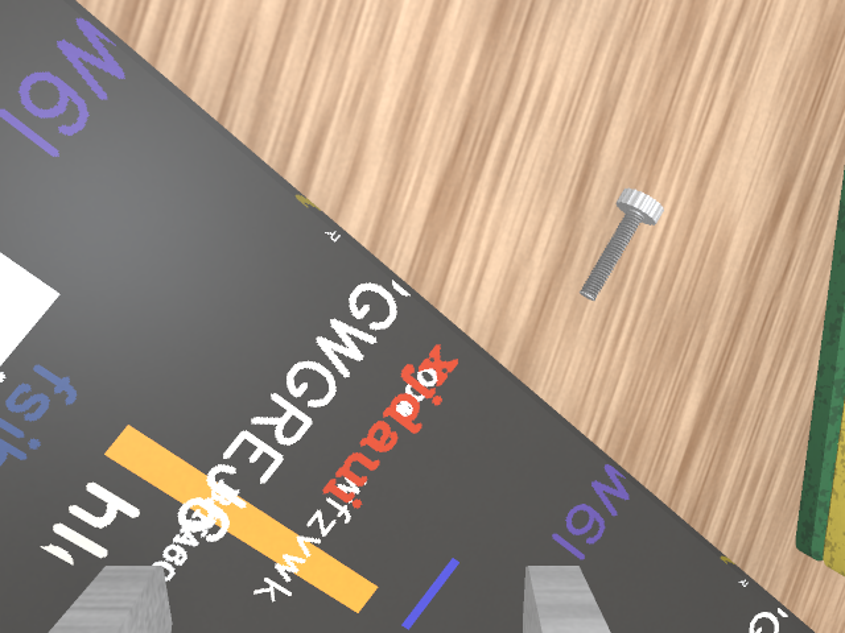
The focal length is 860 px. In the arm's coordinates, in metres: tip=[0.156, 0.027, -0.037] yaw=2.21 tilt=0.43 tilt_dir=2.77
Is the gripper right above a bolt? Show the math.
Bolt: pixel (622, 236)
Going straight down, the gripper lands at: (313, 538)
Offset right in the picture ≈ 0.054 m
Offset up in the picture ≈ 0.037 m
Picture right, in the arm's axes = (cos(yaw), sin(yaw)) = (cos(2.21), sin(2.21)) = (-0.597, 0.803)
Picture up, in the arm's axes = (-sin(yaw), cos(yaw)) = (-0.803, -0.597)
Move = offset right · picture right + offset up · picture up = 0.054 · (-0.597, 0.803) + 0.037 · (-0.803, -0.597) = (-0.062, 0.021) m
Target = tip + move = (0.156, 0.027) + (-0.062, 0.021) = (0.094, 0.048) m
Distance to move = √((-0.062)² + 0.021²) = 0.065 m
Lined up (within 0.02 m)? 0.065 ≥ 0.02, so no
